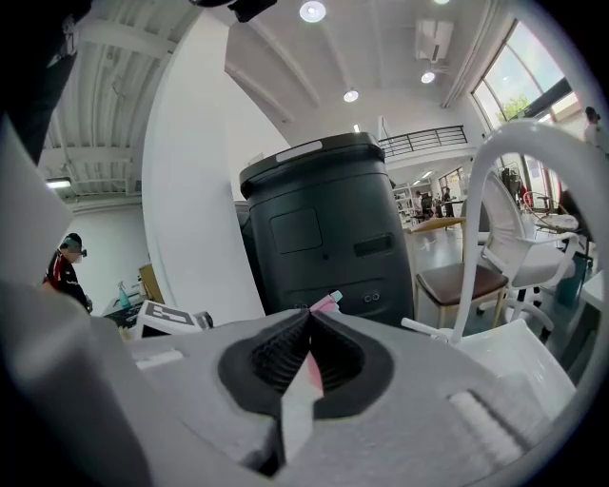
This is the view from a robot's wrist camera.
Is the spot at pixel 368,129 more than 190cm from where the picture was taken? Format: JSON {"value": true}
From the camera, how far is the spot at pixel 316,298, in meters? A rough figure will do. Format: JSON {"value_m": 0.45}
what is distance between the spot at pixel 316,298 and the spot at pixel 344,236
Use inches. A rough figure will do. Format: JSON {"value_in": 9}
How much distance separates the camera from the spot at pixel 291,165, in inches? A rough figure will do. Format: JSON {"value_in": 15}
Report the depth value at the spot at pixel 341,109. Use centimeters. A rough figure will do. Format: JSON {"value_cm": 412}
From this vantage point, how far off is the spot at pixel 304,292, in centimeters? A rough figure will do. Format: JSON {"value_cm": 46}
